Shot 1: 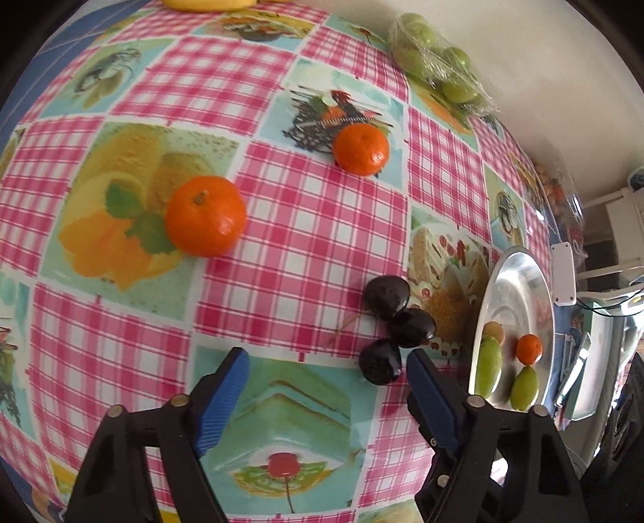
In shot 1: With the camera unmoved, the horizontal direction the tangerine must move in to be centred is right.
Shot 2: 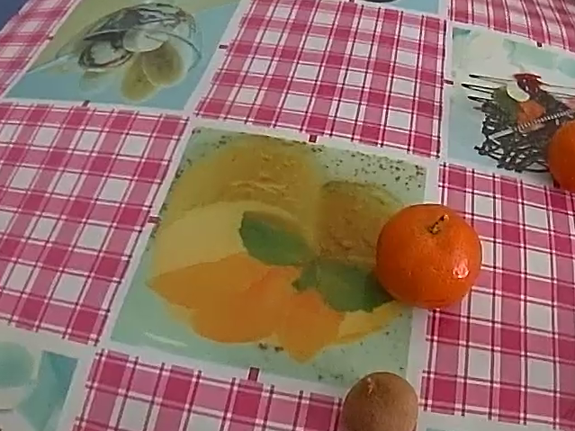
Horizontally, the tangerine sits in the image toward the right.
